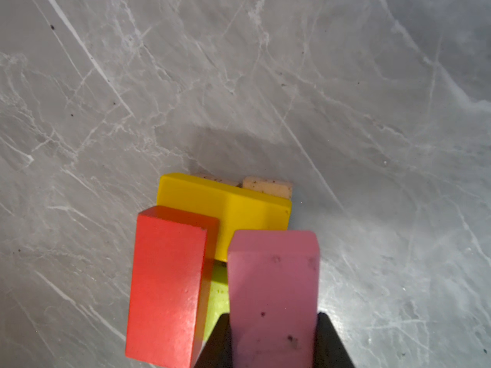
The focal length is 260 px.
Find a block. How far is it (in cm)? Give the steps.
Location: (273, 258)
Opposite edges: (230, 319), (316, 322)
Size in pixels = sqrt((316 - 230)^2 + (322 - 319)^2) = 86 px
Real size ≈ 2.7 cm
Depth = focal length * real size / size in pixels = 260 * 2.7 / 86 = 8.2 cm
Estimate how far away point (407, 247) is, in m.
0.138
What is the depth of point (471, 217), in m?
0.133
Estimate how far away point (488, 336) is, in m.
0.139
